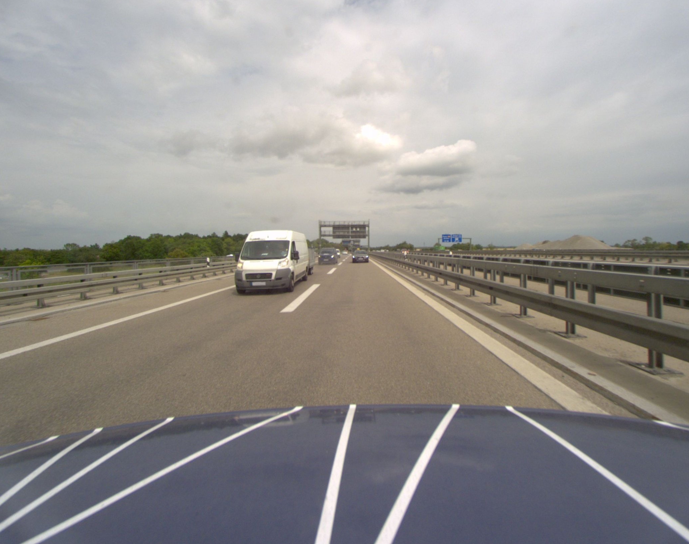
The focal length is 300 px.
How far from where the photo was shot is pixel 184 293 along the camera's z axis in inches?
515

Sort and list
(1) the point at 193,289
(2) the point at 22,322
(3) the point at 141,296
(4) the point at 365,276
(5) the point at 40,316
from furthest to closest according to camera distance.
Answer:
1. (4) the point at 365,276
2. (1) the point at 193,289
3. (3) the point at 141,296
4. (5) the point at 40,316
5. (2) the point at 22,322

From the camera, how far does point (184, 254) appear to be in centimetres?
7017

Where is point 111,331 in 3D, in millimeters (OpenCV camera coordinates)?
(-5166, 1297, 7023)

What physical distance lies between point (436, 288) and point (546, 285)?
22.0 ft

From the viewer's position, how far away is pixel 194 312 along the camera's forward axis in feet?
28.8

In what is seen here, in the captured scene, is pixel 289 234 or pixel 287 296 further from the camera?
pixel 289 234

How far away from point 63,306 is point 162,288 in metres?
4.31

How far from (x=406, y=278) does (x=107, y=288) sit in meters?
12.6

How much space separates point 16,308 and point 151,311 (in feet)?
9.52

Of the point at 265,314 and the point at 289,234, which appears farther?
the point at 289,234

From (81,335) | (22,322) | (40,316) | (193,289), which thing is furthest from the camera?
(193,289)

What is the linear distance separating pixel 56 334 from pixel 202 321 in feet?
9.32

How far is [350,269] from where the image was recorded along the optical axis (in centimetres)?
2394

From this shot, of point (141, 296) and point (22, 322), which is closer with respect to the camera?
point (22, 322)

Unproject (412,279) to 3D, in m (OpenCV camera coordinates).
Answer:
(3.42, 0.35, 15.08)

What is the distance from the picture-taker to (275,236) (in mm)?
12223

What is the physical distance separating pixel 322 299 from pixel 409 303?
2854 mm

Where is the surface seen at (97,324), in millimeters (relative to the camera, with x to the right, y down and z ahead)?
(-6031, 1260, 7732)

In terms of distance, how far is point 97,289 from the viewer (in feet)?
34.7

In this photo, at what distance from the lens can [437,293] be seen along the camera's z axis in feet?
33.7

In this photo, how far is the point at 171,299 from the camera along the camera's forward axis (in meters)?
11.4

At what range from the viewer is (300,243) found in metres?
14.0
